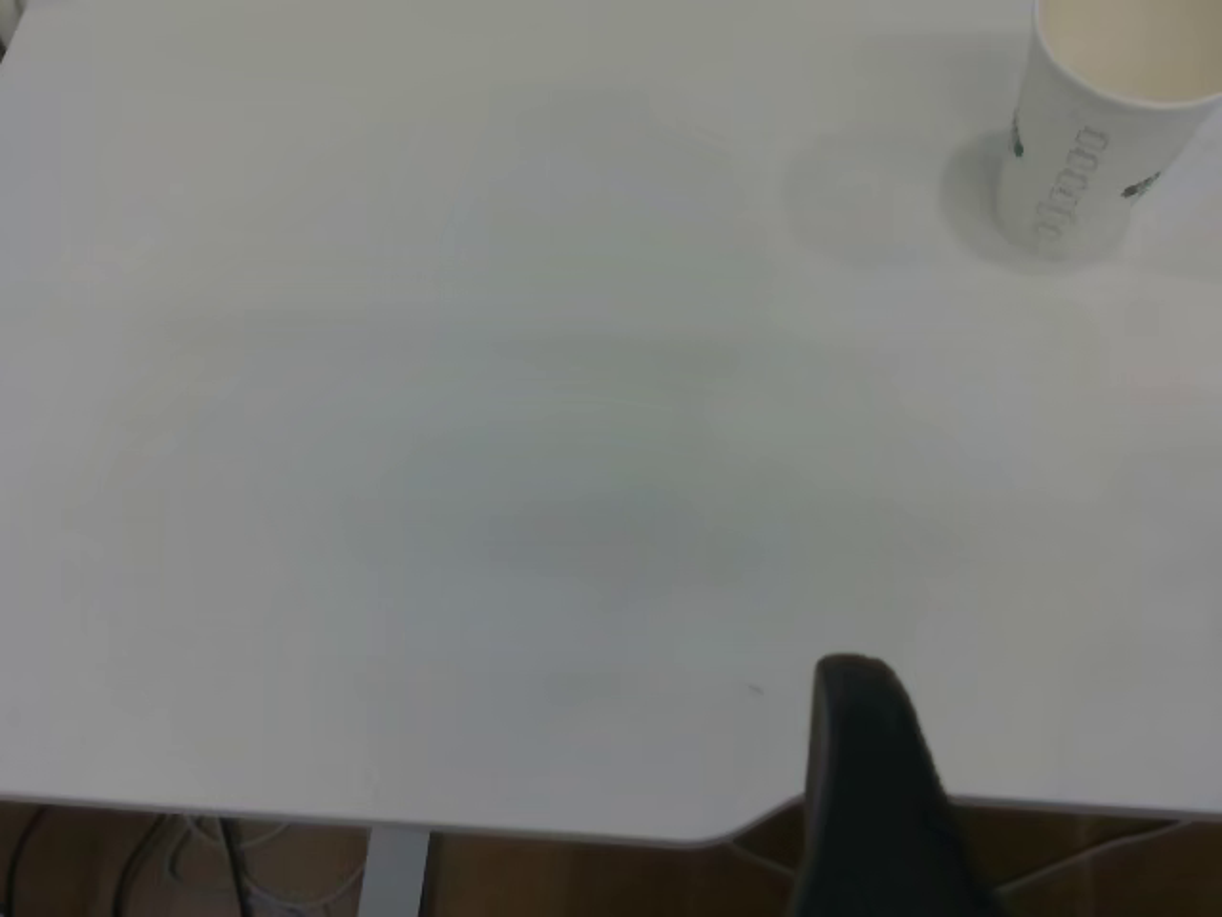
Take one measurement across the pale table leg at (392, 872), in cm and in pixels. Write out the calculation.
Real span ~ 5.9 cm
Endpoints: (365, 869), (422, 877)
Span in pixels = sqrt((422 - 365)**2 + (877 - 869)**2) = 58 px
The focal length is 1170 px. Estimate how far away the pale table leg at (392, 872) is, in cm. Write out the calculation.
Depth = focal length * real span / span in pixels = 1170 * 5.9 / 58 = 119.0 cm
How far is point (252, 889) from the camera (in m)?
1.219
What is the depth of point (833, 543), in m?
0.491
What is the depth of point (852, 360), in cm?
53.1
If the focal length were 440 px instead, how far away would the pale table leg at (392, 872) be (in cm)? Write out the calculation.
Depth = focal length * real span / span in pixels = 440 * 5.9 / 58 = 44.8 cm
